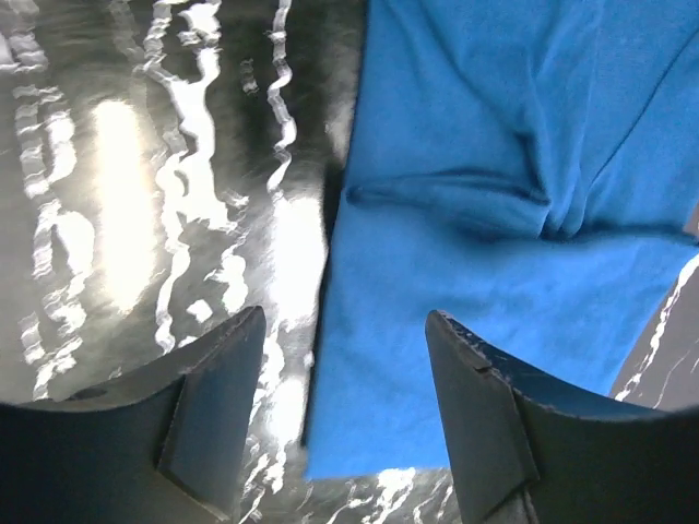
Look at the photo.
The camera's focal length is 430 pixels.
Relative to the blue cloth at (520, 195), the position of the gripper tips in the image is lower.
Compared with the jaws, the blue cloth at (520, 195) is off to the right.
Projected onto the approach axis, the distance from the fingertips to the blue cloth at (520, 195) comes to 0.080 meters.
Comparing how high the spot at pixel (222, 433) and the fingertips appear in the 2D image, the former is lower.
